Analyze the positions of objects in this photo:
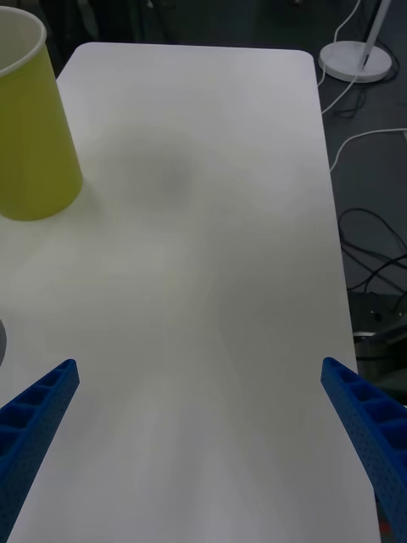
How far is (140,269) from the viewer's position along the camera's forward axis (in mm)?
488

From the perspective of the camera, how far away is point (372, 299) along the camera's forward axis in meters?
1.10

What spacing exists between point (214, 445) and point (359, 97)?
2382mm

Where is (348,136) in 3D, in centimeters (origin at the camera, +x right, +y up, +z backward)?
(83.6, 78.6, -189.7)

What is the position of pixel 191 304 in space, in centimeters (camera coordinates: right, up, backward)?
(-1.5, -4.2, -45.5)

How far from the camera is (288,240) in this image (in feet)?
1.65

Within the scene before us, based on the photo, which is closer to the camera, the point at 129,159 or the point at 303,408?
the point at 303,408

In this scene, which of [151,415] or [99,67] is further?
[99,67]

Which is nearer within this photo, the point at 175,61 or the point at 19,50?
the point at 19,50

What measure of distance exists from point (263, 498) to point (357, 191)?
163.8cm

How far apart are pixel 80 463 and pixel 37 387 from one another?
0.917 ft

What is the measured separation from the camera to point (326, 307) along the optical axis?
1.456 feet

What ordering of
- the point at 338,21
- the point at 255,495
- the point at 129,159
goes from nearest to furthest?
the point at 255,495 < the point at 129,159 < the point at 338,21

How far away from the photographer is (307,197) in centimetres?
55.1

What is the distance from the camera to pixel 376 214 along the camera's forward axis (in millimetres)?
1597

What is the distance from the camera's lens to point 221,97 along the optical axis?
716 mm

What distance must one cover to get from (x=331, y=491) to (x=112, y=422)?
0.25 metres

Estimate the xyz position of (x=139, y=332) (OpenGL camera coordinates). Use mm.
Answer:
(-83, -78, -439)

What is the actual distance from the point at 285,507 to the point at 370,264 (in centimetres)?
132.1

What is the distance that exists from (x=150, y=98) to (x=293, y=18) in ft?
8.71

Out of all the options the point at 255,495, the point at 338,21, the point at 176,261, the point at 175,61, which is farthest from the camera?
the point at 338,21

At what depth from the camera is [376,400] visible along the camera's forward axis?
0.13m

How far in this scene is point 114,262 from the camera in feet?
1.63
